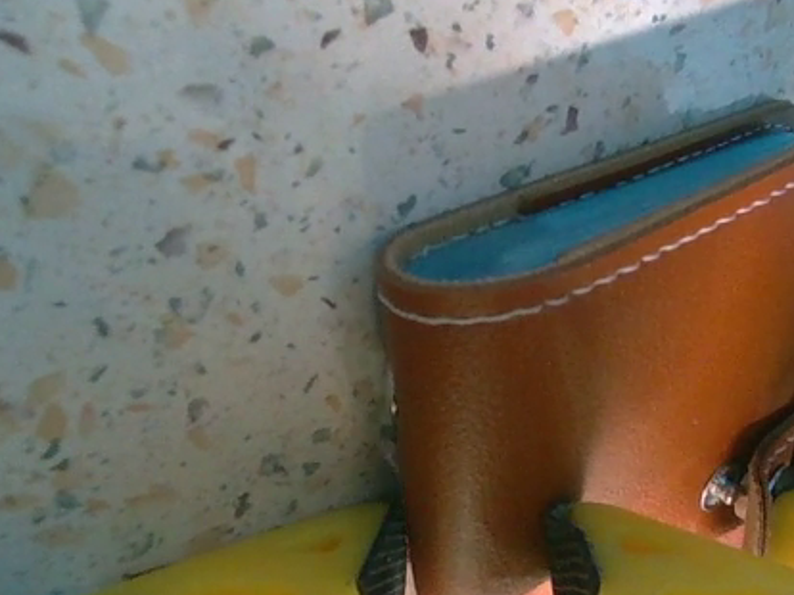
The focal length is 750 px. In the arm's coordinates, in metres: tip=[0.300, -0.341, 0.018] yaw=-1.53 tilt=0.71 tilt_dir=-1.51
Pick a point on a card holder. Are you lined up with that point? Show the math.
Card holder: at (622, 327)
Spot straight below the gripper: (478, 540)
Gap right in the picture ≈ 0.011 m
Gap up in the picture ≈ 0.031 m
Picture right, in the arm's axes = (cos(yaw), sin(yaw)) = (cos(-1.53), sin(-1.53)) = (0.041, -0.999)
Picture up, in the arm's axes = (-sin(yaw), cos(yaw)) = (0.999, 0.041)
Move = gap right × picture right + gap up × picture up = 0.011 × (0.041, -0.999) + 0.031 × (0.999, 0.041) = (0.031, -0.010) m
Target = tip + move = (0.300, -0.341) + (0.031, -0.010) = (0.331, -0.351) m
Distance to move = √(0.031² + (-0.010)²) = 0.033 m
Lined up (within 0.02 m)? 0.033 ≥ 0.02, so no
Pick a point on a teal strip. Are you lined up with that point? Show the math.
Teal strip: at (593, 210)
Spot straight below the gripper: (478, 540)
Gap right in the picture ≈ 0.017 m
Gap up in the picture ≈ 0.039 m
Picture right, in the arm's axes = (cos(yaw), sin(yaw)) = (cos(-1.53), sin(-1.53)) = (0.041, -0.999)
Picture up, in the arm's axes = (-sin(yaw), cos(yaw)) = (0.999, 0.041)
Move = gap right × picture right + gap up × picture up = 0.017 × (0.041, -0.999) + 0.039 × (0.999, 0.041) = (0.040, -0.015) m
Target = tip + move = (0.300, -0.341) + (0.040, -0.015) = (0.340, -0.356) m
Distance to move = √(0.040² + (-0.015)²) = 0.043 m
Lined up (within 0.02 m)? 0.043 ≥ 0.02, so no
